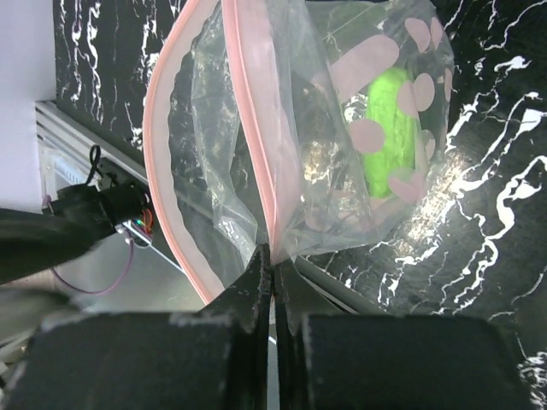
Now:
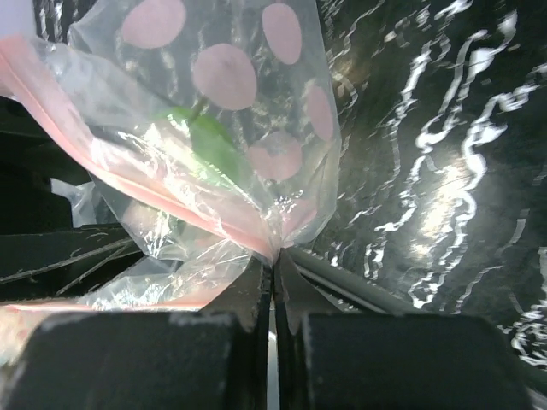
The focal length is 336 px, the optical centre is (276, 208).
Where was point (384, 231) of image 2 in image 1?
[403, 263]
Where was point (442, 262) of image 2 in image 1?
[455, 300]
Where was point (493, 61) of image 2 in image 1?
[539, 123]
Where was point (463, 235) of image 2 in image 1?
[480, 279]
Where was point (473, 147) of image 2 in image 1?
[505, 200]
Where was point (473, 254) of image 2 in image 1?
[487, 298]
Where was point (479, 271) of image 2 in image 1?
[490, 313]
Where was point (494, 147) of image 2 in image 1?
[526, 204]
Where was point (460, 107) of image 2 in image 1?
[499, 161]
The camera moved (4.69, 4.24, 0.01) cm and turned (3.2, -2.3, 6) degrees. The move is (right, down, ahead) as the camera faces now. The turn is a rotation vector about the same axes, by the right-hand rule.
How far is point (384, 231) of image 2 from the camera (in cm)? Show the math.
In image 1: (403, 263)
Lens distortion: small
Without the rotation = (403, 263) rotated by (-3.2, 2.3, -6) degrees = (426, 269)
Shift in x = 426 - 384 = 42 px
Pixels from centre = 426 - 276 = 150 px
Depth = (focal length * move right - pixels from centre * move ahead) / shift = (336 * 4.69 - 150 * 0.01) / 42 = (1575.84 - 1.5) / 42 = 1574.34 / 42 = 37.5 cm
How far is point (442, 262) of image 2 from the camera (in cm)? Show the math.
In image 1: (455, 300)
Lens distortion: small
Without the rotation = (455, 300) rotated by (-3.2, 2.3, -6) degrees = (486, 302)
Shift in x = 486 - 442 = 44 px
Pixels from centre = 486 - 276 = 210 px
Depth = (focal length * move right - pixels from centre * move ahead) / shift = (336 * 4.69 - 210 * 0.01) / 44 = (1575.84 - 2.1) / 44 = 1573.74 / 44 = 35.8 cm
